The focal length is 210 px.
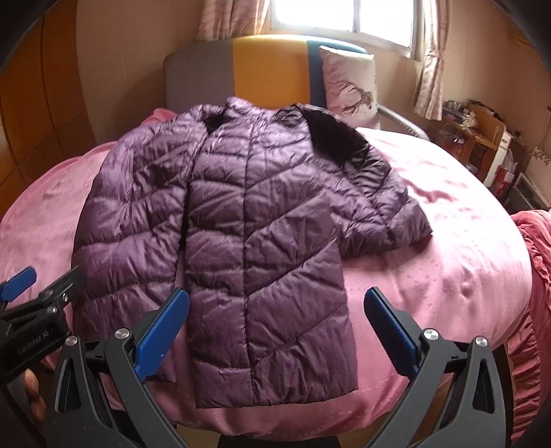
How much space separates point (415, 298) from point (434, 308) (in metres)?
0.028

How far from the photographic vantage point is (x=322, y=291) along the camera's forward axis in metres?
0.155

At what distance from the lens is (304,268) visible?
163mm

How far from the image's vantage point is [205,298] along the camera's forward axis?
143 mm

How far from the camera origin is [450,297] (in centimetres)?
16.6

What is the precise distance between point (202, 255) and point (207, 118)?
32.5 cm

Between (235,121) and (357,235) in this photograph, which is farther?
(235,121)

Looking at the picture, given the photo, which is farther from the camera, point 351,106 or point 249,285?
point 351,106

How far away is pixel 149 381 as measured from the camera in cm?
11.5

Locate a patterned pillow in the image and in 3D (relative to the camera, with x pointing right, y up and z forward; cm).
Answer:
[347, 86], at (34.4, 68.9, 80.0)

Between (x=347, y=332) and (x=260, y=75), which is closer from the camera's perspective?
(x=347, y=332)

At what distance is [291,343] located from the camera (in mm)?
131

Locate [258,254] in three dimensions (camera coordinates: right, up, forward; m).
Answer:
(-0.013, -0.019, 0.165)

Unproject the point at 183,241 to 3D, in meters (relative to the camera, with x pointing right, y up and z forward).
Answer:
(-0.086, -0.010, 0.184)

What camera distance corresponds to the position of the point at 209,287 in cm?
14.8

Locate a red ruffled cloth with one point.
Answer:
(541,281)

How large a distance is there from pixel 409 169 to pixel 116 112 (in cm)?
166.7

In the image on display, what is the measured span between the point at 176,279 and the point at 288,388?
0.125 meters

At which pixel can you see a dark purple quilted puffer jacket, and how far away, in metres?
[248,221], 0.181 metres

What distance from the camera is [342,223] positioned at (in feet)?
0.672
